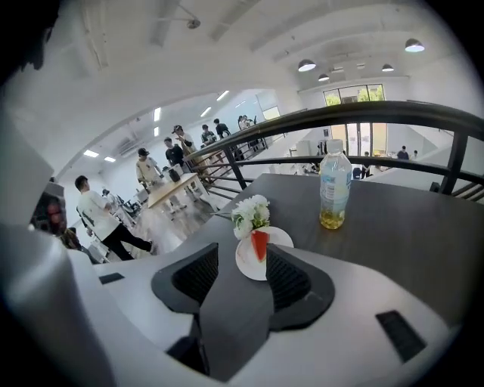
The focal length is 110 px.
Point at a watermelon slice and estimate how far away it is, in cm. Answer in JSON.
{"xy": [260, 244], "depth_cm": 26.6}
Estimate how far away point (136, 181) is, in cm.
490.8
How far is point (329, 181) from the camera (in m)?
0.180
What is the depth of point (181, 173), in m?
2.074
